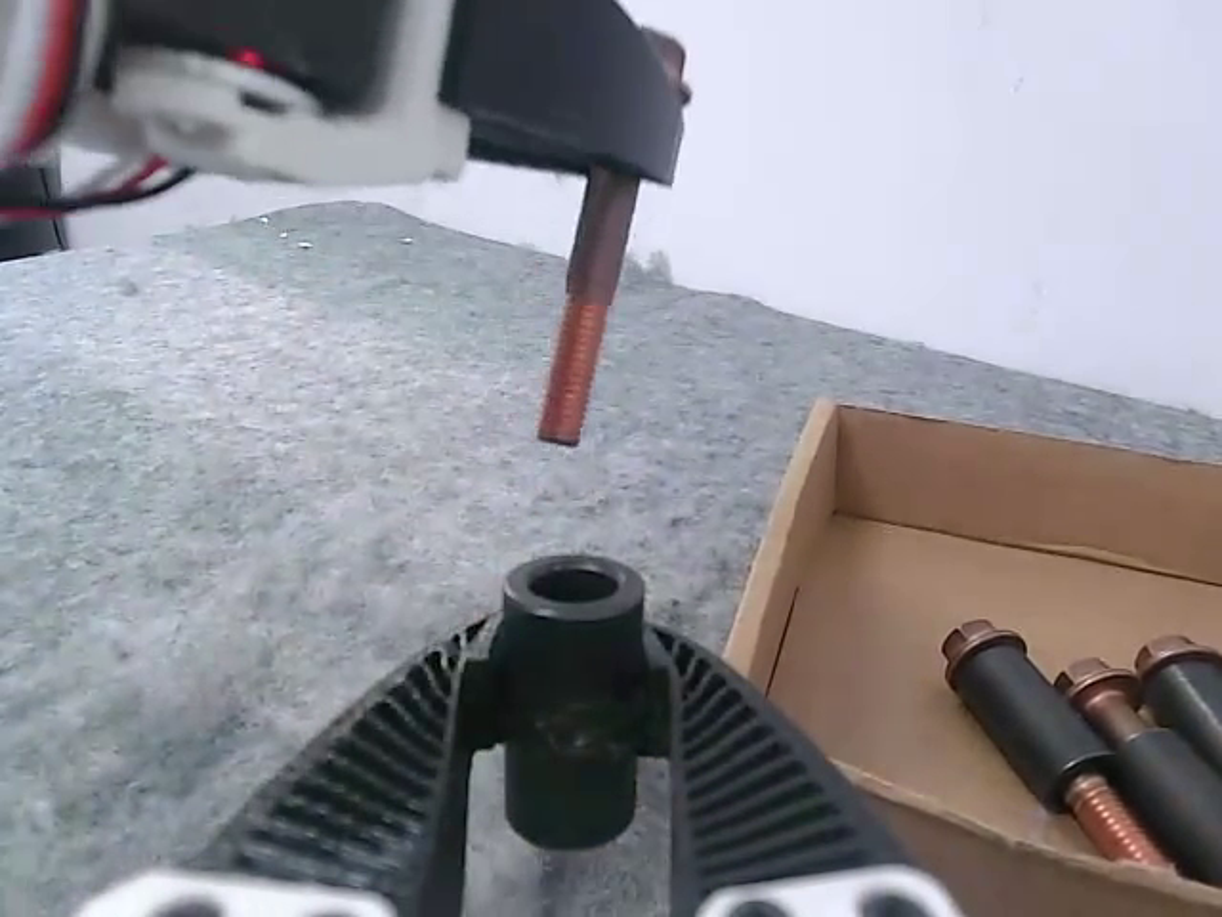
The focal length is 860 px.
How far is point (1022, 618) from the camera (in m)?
0.254
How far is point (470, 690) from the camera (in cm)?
10.8
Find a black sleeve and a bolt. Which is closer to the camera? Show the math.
Black sleeve: at (569, 713), depth ≈ 10.7 cm
Bolt: at (577, 339), depth ≈ 15.9 cm
Depths: 10.7 < 15.9
Closer to the camera: black sleeve
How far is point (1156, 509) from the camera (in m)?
0.267
